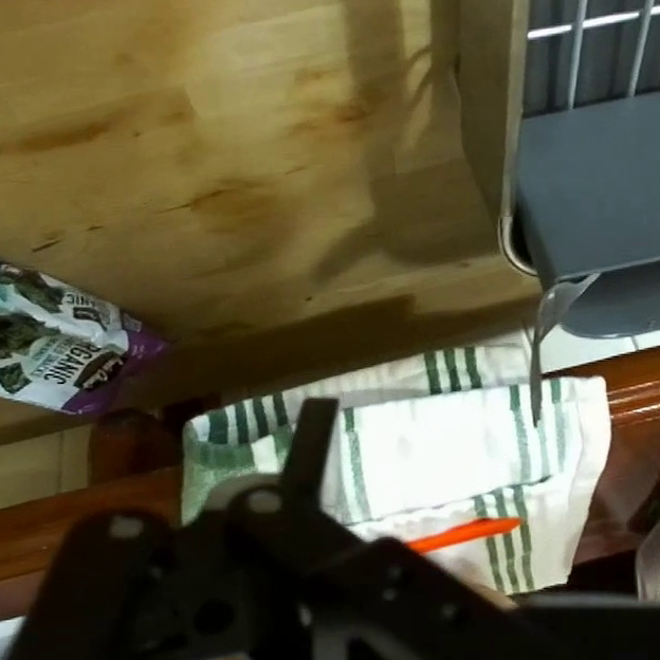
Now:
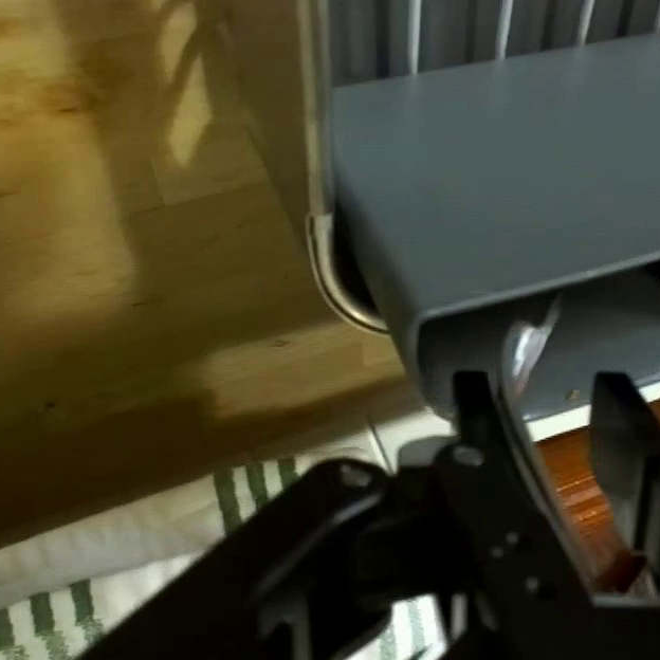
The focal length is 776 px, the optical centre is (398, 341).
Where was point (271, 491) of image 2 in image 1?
[458, 367]
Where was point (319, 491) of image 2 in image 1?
on the gripper
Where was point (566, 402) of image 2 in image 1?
[644, 328]
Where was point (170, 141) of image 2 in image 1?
[406, 134]
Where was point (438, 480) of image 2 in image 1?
on the gripper
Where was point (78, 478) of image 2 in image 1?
[318, 349]
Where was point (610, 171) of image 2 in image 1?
out of view
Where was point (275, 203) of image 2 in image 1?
[470, 171]
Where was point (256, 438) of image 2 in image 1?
[442, 330]
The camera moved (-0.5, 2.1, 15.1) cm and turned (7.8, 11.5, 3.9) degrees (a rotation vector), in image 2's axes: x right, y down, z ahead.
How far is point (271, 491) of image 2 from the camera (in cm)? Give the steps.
Match in image 1: (458, 367)
Lens distortion: small
With the camera's turn undone = (458, 367) rotated by (-7.8, -11.5, -3.9) degrees = (307, 476)
Parallax in x = 307 - 271 = 36 px
Pixels from centre = 307 - 398 = -91 px
Depth = (focal length * move right - pixels from centre * move ahead) / parallax = (776 * (-0.5) - (-91) * 15.1) / 36 = (-388 - (-1374.1)) / 36 = 986.1 / 36 = 27.4 cm
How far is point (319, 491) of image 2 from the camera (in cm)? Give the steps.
Match in image 1: it moves with the camera, so can't triangulate
Depth ≈ 11.6 cm
